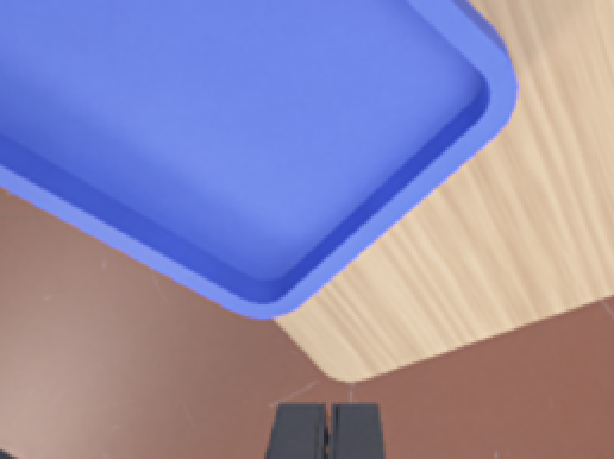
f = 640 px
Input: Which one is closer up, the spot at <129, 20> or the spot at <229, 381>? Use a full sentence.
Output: Comparing the spot at <129, 20> with the spot at <229, 381>, the nearer to the camera is the spot at <129, 20>.
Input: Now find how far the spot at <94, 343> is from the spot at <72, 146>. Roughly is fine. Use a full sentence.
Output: Taking depth into account, the spot at <72, 146> and the spot at <94, 343> are 9 cm apart.
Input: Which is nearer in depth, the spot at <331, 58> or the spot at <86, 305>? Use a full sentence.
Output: In the depth comparison of the spot at <331, 58> and the spot at <86, 305>, the closer one is the spot at <331, 58>.
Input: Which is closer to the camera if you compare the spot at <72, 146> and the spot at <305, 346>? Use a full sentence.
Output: Weighing the spot at <72, 146> against the spot at <305, 346> for camera distance, the nearer is the spot at <72, 146>.
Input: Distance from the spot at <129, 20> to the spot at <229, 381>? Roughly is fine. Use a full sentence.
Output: The 3D distance between the spot at <229, 381> and the spot at <129, 20> comes to 14 cm.
